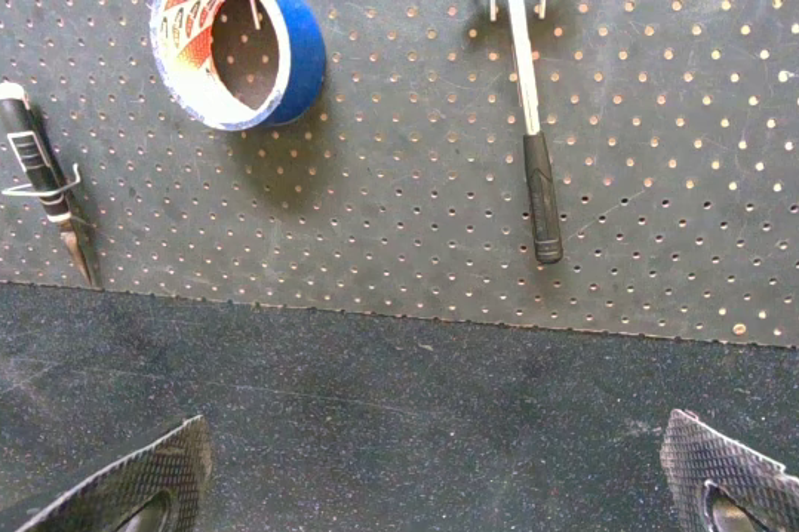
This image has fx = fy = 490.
is the pegboard near (728, 125) more right than the gripper fingers
Answer yes or no.
Yes
The tape roll near (208, 42), left or right of the fingertips, and how much? Roughly is fine.
Left: 16cm
In the wrist-mounted camera's picture, how far above or below the tool's aim does the tape roll near (208, 42) appear? Roughly is fine.
Up: 6cm
Guess how far the pegboard near (728, 125) is from the lens. Roughly is fine.
About 29cm
In image space from the wrist cam, does the gripper go up or down toward the pegboard near (728, 125)?
Up
